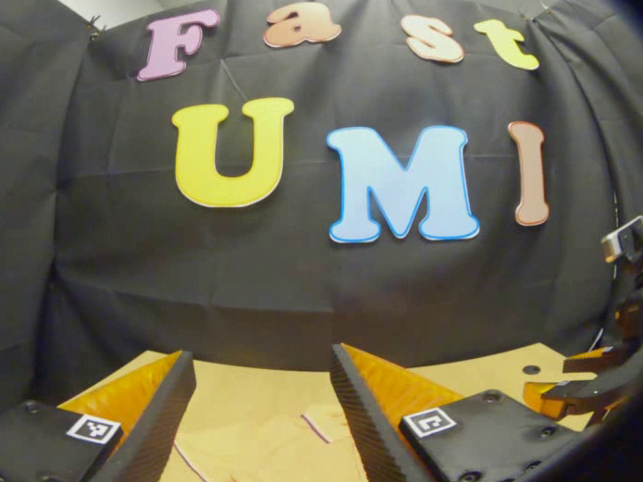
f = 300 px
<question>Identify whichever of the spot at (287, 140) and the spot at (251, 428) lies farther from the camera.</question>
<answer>The spot at (287, 140)</answer>
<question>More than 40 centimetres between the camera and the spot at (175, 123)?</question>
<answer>Yes</answer>
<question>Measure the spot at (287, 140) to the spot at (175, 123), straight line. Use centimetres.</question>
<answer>About 33.0 centimetres</answer>
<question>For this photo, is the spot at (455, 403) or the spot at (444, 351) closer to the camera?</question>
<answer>The spot at (455, 403)</answer>
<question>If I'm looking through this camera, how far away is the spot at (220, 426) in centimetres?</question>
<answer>About 44.1 centimetres</answer>
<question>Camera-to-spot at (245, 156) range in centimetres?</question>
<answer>About 71.8 centimetres</answer>
